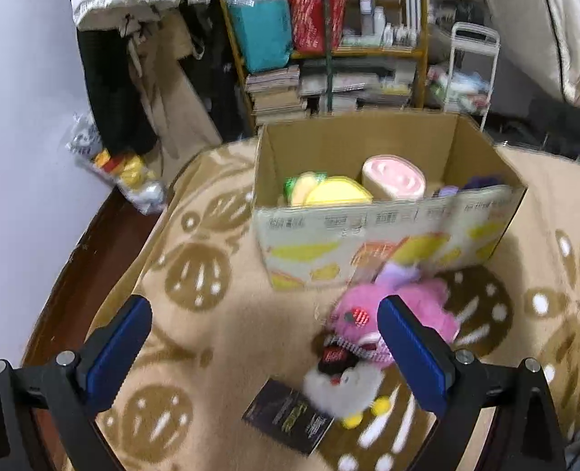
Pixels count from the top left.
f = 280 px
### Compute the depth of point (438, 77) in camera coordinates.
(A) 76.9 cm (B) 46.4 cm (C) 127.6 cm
A

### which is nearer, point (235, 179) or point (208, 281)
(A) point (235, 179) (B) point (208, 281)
B

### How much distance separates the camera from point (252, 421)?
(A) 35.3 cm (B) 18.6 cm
B

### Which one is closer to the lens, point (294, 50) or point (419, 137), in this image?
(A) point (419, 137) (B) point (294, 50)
A

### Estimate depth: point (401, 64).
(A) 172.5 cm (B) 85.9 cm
B

